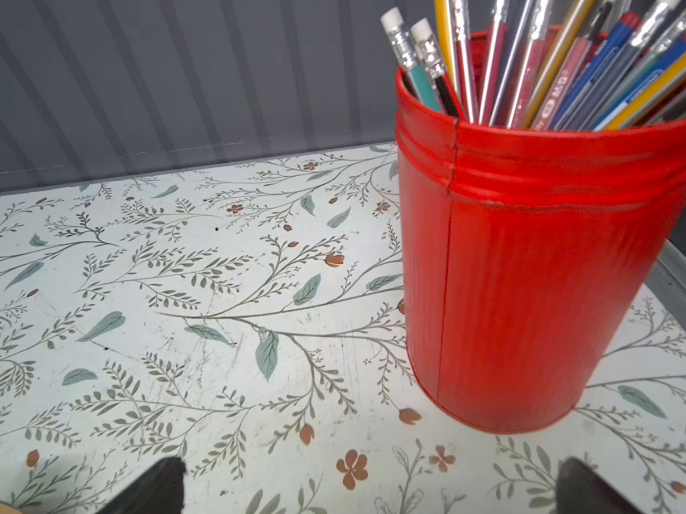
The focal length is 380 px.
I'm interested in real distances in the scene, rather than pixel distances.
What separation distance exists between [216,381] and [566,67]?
9.53 inches

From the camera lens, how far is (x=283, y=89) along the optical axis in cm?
43.1

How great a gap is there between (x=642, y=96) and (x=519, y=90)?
0.044 metres

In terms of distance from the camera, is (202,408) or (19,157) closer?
(202,408)

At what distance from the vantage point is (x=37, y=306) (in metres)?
0.311

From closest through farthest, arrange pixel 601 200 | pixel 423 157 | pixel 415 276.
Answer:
1. pixel 601 200
2. pixel 423 157
3. pixel 415 276

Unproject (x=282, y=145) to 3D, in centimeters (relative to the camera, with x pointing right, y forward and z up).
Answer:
(-7.3, 47.3, 12.8)

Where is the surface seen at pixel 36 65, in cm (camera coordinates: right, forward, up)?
(-31.1, 41.1, 18.3)

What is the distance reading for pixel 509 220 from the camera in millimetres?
111

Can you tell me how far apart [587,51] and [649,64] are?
24 millimetres

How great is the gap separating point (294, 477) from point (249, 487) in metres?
0.023

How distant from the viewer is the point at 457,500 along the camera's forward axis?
173 millimetres

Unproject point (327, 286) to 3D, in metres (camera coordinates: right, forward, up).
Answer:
(-0.011, 0.283, -0.021)

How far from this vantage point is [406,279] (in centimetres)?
18.2

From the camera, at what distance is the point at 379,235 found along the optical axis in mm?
316

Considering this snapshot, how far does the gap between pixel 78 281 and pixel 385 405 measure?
0.274 meters

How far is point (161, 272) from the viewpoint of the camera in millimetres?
320

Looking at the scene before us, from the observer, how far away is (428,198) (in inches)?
5.03

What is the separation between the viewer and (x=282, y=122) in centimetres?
45.5

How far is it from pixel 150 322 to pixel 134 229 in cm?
12.3

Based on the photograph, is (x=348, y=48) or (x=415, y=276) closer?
(x=415, y=276)

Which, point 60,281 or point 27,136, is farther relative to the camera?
point 27,136

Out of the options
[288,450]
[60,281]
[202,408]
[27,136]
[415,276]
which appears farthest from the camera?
[27,136]
